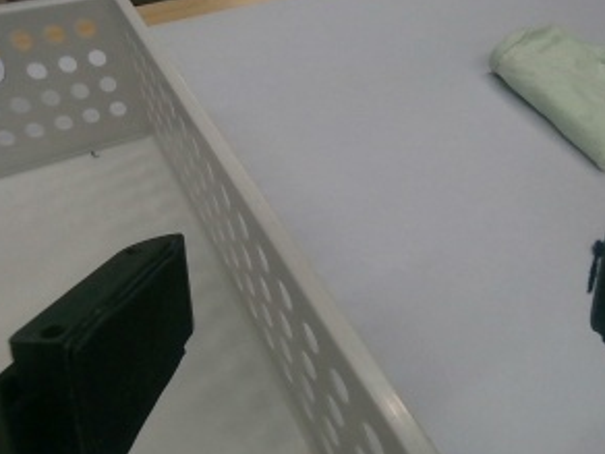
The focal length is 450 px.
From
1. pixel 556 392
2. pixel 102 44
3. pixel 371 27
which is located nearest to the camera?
pixel 556 392

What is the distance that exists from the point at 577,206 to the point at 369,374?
0.20 meters

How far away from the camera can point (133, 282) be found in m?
0.08

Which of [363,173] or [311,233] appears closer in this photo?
[311,233]

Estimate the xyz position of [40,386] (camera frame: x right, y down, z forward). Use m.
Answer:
(-0.034, 0.021, 0.063)

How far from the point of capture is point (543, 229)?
228mm

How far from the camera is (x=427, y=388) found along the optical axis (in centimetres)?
17.7

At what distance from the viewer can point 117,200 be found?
252 mm

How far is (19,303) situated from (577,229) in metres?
0.27

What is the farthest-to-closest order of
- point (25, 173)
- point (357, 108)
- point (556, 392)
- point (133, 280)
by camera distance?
point (357, 108), point (25, 173), point (556, 392), point (133, 280)

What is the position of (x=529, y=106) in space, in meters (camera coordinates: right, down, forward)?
(0.160, -0.085, 0.301)

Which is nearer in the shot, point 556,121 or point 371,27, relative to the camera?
point 556,121

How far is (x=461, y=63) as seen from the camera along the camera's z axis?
34.2cm

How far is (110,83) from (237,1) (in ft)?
0.86

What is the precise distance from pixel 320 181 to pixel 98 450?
0.671ft

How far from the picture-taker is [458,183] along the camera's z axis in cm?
25.3

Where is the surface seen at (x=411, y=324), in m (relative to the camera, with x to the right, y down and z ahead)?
(0.049, 0.043, 0.196)

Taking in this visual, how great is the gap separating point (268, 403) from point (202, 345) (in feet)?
0.13

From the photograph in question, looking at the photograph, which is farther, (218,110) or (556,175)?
(218,110)

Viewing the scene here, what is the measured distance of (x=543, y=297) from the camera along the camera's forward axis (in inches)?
7.94

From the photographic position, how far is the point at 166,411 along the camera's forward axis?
17.6 centimetres

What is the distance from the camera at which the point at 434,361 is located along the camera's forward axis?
184 millimetres

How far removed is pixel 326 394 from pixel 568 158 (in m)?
0.23
